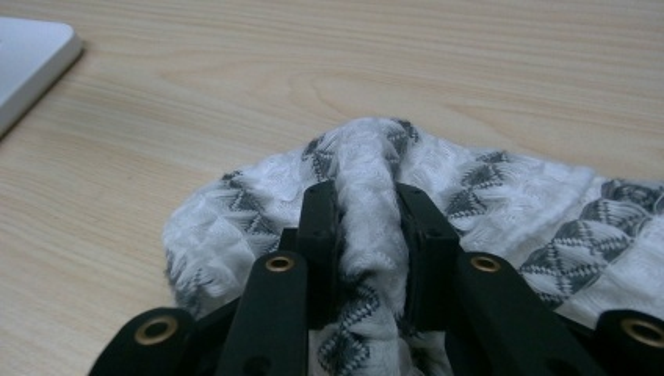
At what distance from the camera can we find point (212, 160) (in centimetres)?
15.4

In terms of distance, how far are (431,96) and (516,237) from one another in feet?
0.329

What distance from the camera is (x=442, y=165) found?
9.9 centimetres

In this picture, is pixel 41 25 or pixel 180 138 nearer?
pixel 180 138

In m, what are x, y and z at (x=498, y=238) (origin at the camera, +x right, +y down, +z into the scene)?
(0.043, 0.013, 0.088)

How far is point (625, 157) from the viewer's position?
13.9cm

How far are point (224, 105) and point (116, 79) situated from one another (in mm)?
74

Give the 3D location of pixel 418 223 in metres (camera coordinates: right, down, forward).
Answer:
(0.019, 0.008, 0.073)

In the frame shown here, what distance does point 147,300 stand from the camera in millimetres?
119

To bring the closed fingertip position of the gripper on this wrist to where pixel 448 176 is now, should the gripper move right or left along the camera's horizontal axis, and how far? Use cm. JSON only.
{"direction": "right", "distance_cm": 2.5}

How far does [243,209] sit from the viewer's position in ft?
0.300

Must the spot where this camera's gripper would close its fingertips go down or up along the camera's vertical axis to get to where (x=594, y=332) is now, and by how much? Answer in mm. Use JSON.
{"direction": "down", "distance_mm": 18}

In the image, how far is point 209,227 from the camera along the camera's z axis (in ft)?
0.289

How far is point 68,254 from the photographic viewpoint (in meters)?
0.132

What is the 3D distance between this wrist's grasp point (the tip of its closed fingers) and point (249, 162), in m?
0.062

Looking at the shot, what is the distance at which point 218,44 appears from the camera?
20.6cm

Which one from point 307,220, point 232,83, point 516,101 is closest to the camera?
point 307,220

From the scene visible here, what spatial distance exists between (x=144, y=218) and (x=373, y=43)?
15.0 cm

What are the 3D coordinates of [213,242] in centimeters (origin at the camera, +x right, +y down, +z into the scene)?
(-3.0, 1.4, 8.6)

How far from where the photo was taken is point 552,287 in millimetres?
83

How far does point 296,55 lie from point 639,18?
7.69 inches

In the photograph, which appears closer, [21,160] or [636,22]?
[21,160]

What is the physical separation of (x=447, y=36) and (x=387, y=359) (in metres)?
0.185

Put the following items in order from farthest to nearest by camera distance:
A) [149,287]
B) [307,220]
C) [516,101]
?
[516,101] → [149,287] → [307,220]

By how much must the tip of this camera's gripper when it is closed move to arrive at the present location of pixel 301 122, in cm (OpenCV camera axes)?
(-2.3, -3.8, 5.1)

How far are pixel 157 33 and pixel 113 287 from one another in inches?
6.64

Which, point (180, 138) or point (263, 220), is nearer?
point (263, 220)
